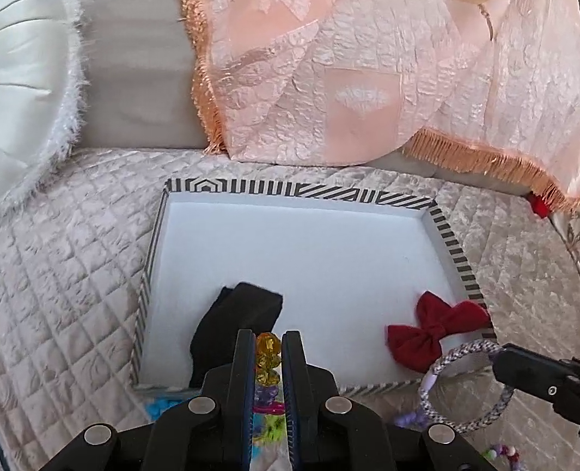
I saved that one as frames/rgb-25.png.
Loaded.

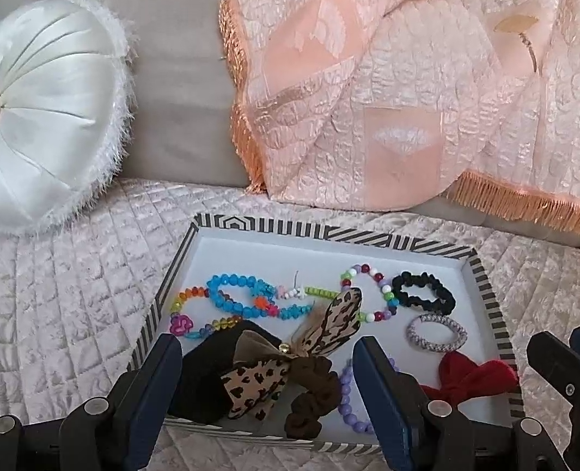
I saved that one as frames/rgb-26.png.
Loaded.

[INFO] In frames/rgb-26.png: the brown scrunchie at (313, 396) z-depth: 215mm
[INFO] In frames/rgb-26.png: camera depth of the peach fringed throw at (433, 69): 365mm
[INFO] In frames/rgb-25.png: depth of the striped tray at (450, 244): 370mm
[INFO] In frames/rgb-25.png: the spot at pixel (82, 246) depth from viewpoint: 314mm
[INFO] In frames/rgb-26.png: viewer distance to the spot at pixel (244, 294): 326mm
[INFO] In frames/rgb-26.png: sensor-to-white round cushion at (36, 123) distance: 318mm
